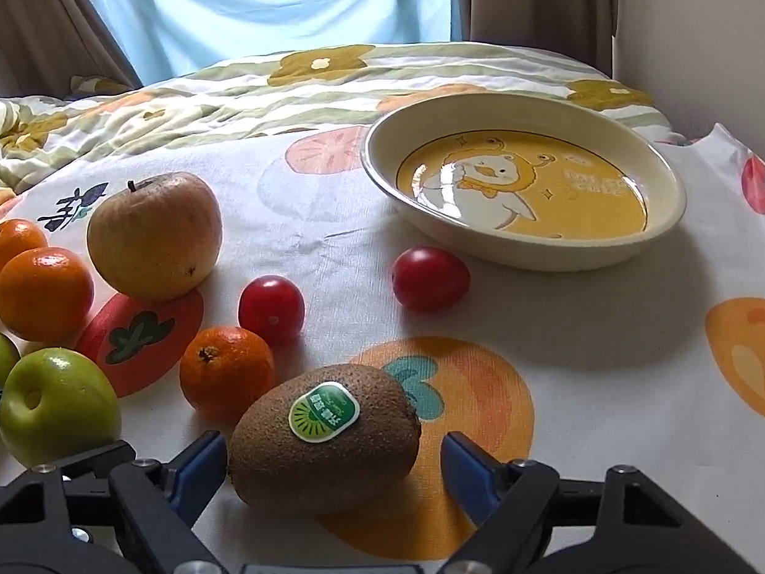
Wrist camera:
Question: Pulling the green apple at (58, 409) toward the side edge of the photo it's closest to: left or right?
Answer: left

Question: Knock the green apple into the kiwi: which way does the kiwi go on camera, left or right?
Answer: right

